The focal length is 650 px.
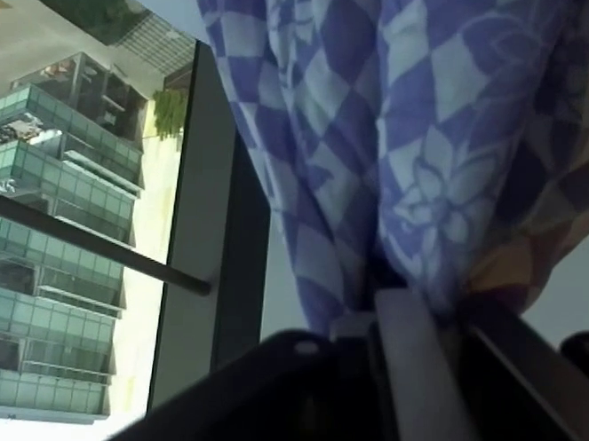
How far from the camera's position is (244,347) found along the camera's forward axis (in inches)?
61.01

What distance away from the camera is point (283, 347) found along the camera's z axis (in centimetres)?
11.8

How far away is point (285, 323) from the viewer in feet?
4.944

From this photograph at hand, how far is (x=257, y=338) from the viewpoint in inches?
60.46

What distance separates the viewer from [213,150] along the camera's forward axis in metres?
1.775

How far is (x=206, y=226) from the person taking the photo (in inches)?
67.41

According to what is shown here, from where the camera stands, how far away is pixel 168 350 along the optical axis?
167.5 centimetres

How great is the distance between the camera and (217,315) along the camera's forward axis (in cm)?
162.4
